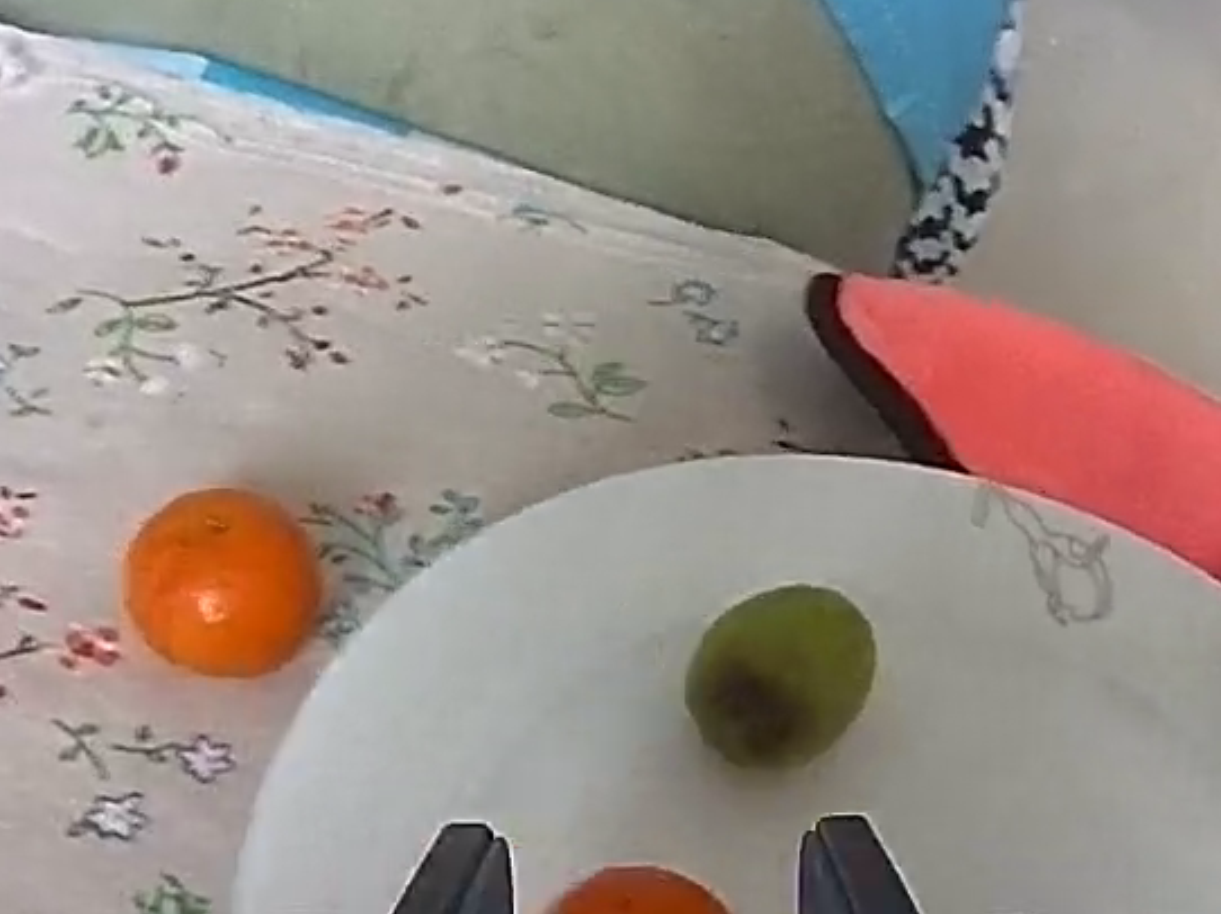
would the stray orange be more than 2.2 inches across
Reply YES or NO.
NO
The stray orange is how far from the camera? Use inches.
10.3 inches
